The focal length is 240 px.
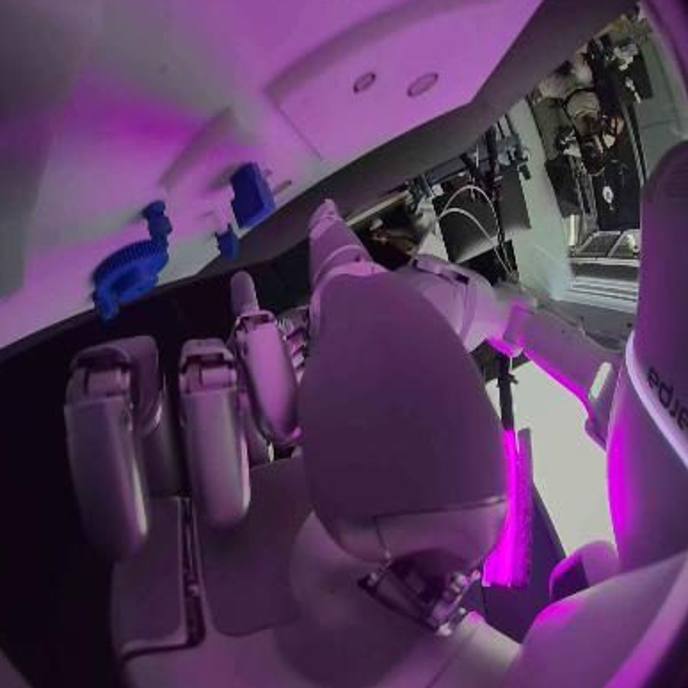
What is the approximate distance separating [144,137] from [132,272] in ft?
0.344

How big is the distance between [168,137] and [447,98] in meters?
0.203

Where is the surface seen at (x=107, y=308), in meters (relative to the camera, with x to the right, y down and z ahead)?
(-0.195, -0.019, 0.134)

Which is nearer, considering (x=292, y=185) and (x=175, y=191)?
(x=175, y=191)

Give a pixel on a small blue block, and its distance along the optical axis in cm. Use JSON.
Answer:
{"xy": [248, 194], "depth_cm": 11.2}

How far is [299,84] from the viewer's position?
7.6 cm

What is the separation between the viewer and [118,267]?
0.358 ft

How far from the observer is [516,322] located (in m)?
0.389

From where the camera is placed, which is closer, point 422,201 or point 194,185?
point 194,185

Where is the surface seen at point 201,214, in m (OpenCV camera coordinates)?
(-0.107, -0.078, 0.148)

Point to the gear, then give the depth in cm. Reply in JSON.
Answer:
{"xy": [125, 269], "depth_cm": 11.5}

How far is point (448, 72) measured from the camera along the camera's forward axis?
0.105 metres

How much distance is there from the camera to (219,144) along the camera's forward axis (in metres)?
0.083

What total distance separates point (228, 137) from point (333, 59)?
0.054 m

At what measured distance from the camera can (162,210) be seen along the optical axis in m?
0.102

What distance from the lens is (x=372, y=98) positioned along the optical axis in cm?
10.8

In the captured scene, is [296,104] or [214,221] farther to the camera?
[214,221]

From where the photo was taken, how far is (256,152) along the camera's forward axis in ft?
0.353

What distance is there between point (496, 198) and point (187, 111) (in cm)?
87.5
